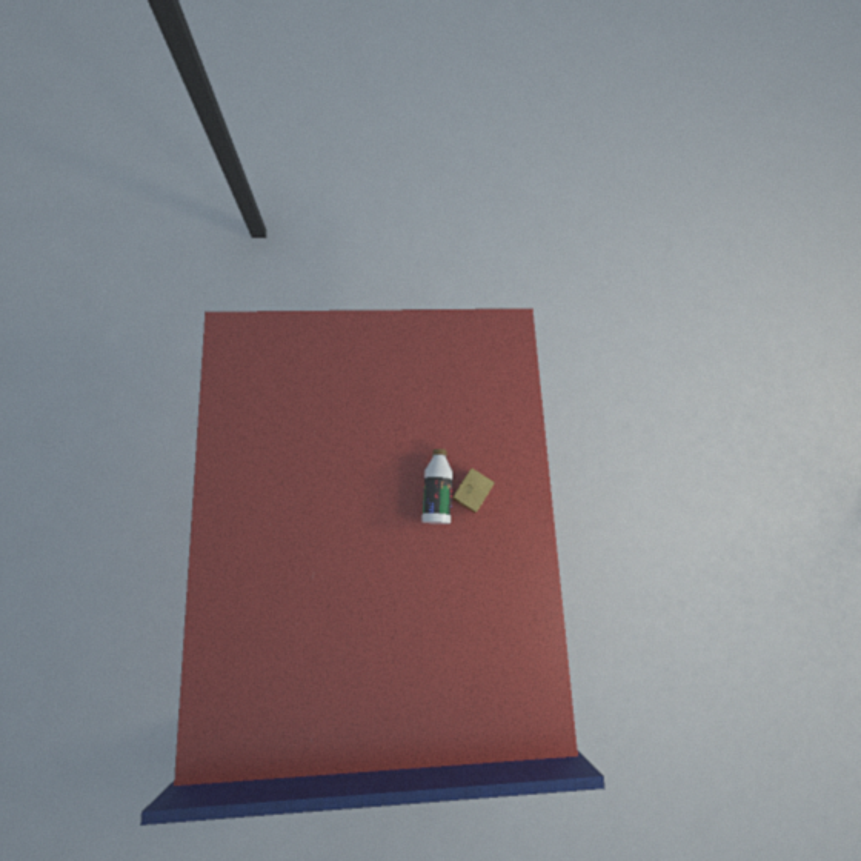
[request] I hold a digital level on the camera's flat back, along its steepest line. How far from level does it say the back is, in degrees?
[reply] 15
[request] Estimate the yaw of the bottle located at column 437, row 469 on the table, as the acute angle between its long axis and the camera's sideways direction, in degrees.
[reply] 87
